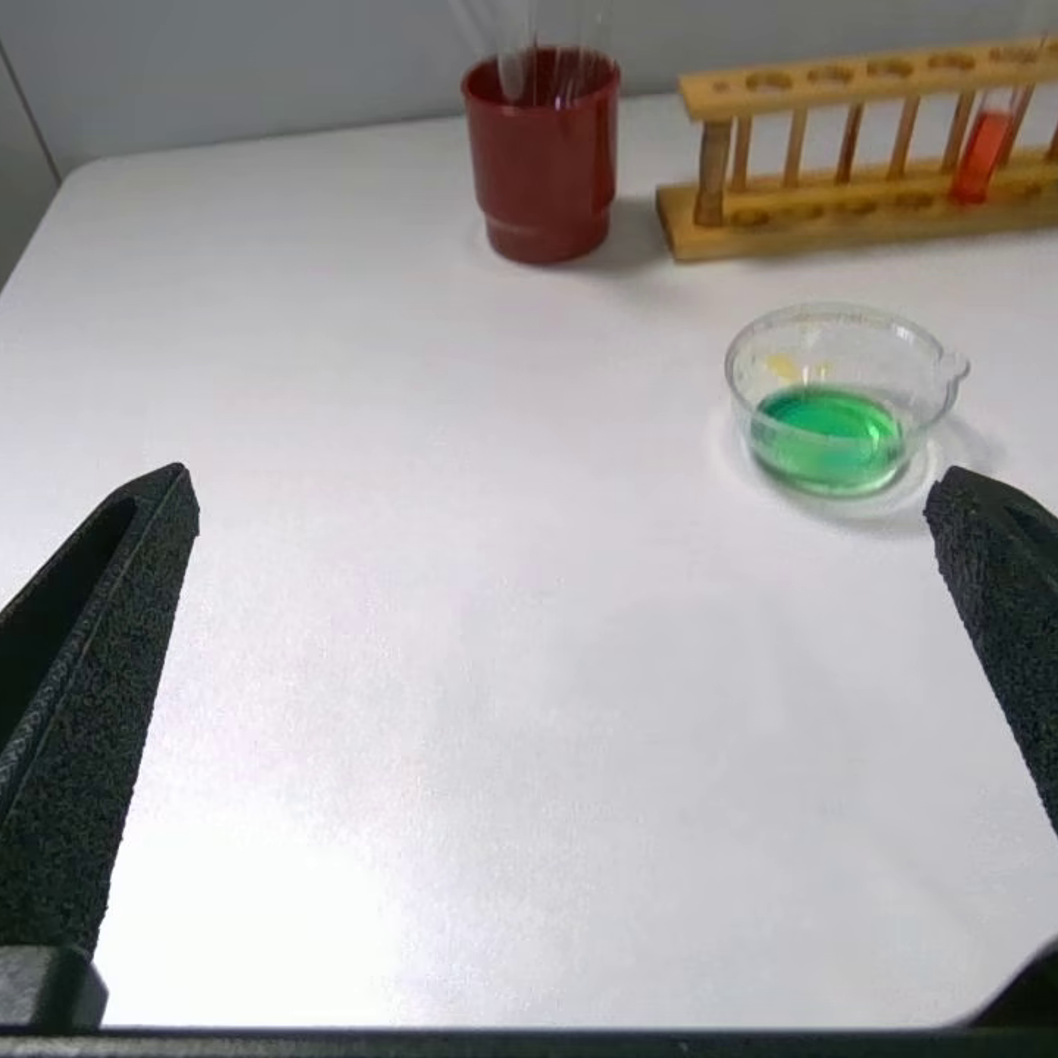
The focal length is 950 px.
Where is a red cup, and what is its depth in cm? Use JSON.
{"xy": [544, 134], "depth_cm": 46.5}
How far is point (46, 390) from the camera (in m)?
0.49
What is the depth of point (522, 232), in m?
0.51
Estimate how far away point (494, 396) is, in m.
0.44
